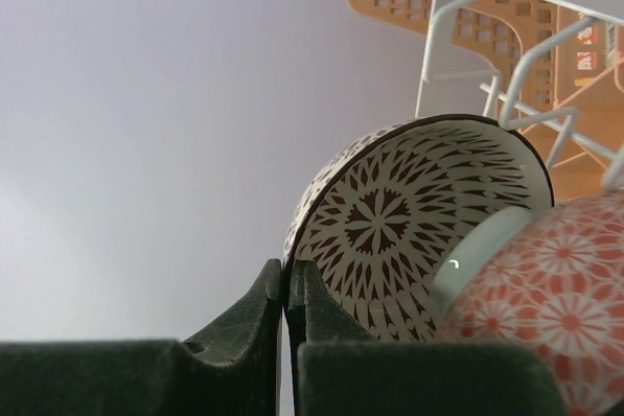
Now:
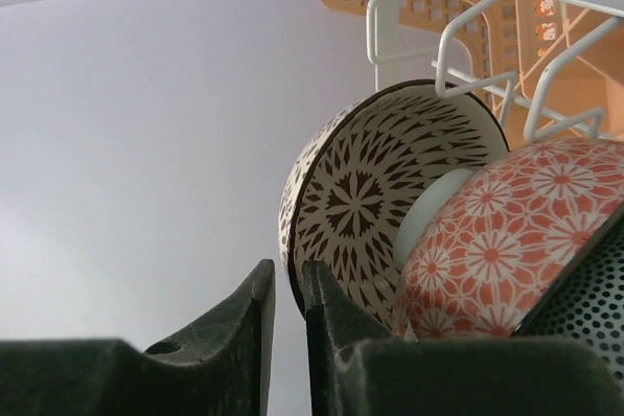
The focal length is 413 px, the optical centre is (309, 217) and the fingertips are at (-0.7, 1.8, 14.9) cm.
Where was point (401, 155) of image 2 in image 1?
[436, 178]
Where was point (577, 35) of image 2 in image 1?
out of view
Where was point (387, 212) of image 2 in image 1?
[411, 234]
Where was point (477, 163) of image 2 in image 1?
[518, 203]
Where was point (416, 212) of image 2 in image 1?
[465, 251]
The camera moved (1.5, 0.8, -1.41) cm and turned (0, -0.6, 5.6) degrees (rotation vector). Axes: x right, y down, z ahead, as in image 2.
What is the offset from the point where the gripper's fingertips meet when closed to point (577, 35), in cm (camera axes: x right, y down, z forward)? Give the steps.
Same point in image 1: out of view, so can't triangulate
Depth ~ 25.2 cm
Right of the camera ~ 16.6 cm
Down from the camera ~ -11.3 cm
Offset = (right, down, depth) - fingertips = (16.6, -11.3, 25.2) - (-0.7, 1.8, 14.9) = (17.3, -13.1, 10.3) cm
Between the fingers? no
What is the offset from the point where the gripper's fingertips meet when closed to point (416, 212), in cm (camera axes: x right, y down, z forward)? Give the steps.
Same point in image 1: (465, 251)
Lens distortion: small
Without the rotation = (465, 251) rotated by (0, 0.6, -5.6) degrees = (473, 235)
Parallax in x = 473 - 416 = 57 px
Pixels from centre = 473 - 309 = 164 px
Depth = (focal length * move right - pixels from centre * move ahead) / parallax = (413 * 1.5 - 164 * (-1.41)) / 57 = (619.5 - (-231.24)) / 57 = 850.74 / 57 = 14.9 cm
Right of the camera = (x - centre x) * depth / focal length = (416 - 309) * 14.9 / 413 = 3.9 cm
Down from the camera = (y - centre y) * depth / focal length = (212 - 217) * 14.9 / 413 = -0.2 cm
Offset = (right, down, depth) - fingertips = (3.9, -0.2, 14.9) - (-0.7, 1.8, 14.9) = (4.6, -2.0, 0.0) cm
Between the fingers? maybe
